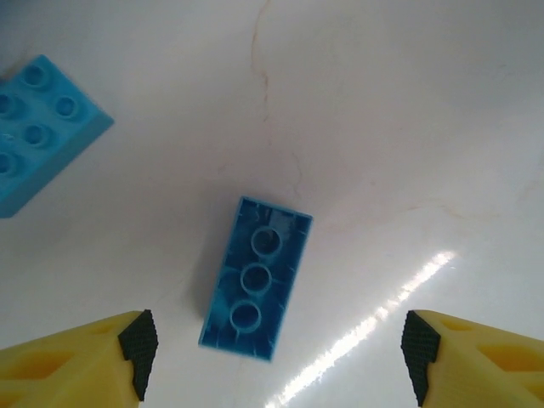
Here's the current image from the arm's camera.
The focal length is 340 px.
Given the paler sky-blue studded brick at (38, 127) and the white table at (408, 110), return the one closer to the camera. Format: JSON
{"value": "paler sky-blue studded brick"}
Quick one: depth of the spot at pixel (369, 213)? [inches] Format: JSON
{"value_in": 6.6}
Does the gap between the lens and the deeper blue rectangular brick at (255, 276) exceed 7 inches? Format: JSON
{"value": false}
